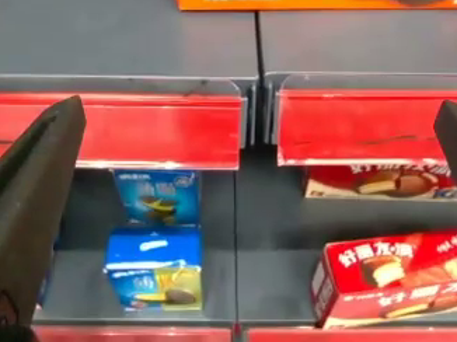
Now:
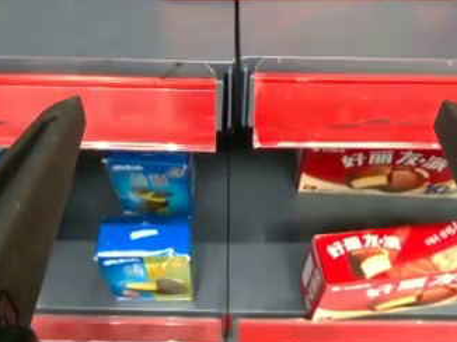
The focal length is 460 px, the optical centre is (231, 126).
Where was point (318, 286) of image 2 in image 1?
[330, 295]
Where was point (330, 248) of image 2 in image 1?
[341, 257]
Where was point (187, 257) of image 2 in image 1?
[198, 268]
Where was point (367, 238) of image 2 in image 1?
[379, 246]
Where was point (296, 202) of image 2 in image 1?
[304, 208]
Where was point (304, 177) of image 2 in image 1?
[312, 183]
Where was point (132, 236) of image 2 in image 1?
[142, 247]
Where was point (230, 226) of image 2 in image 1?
[237, 233]
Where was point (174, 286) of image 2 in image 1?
[183, 296]
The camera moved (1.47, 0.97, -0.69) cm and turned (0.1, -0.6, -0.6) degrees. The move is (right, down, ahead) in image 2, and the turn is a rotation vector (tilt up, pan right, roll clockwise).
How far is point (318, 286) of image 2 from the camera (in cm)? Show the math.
Same point in image 1: (330, 295)
Lens distortion: small
Corrected for the turn = (330, 295) rotated by (-0.1, 0.6, 0.6) degrees = (333, 297)
Disparity in x = 333 - 318 = 15 px
Pixels from centre = 333 - 231 = 102 px
Depth = (focal length * move right - pixels from centre * move ahead) / disparity = (460 * 1.47 - 102 * (-0.69)) / 15 = (676.2 - (-70.38)) / 15 = 746.58 / 15 = 49.8 cm
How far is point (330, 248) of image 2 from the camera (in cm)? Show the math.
Same point in image 1: (341, 257)
Lens distortion: small
Corrected for the turn = (341, 257) rotated by (-0.1, 0.6, 0.6) degrees = (345, 259)
Disparity in x = 345 - 330 = 15 px
Pixels from centre = 345 - 231 = 114 px
Depth = (focal length * move right - pixels from centre * move ahead) / disparity = (460 * 1.47 - 114 * (-0.69)) / 15 = (676.2 - (-78.66)) / 15 = 754.86 / 15 = 50.3 cm
